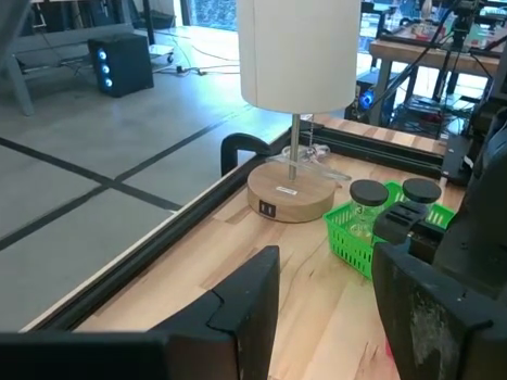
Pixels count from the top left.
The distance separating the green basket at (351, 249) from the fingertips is 331 mm.
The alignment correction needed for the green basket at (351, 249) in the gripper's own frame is 55 mm right and 153 mm down.
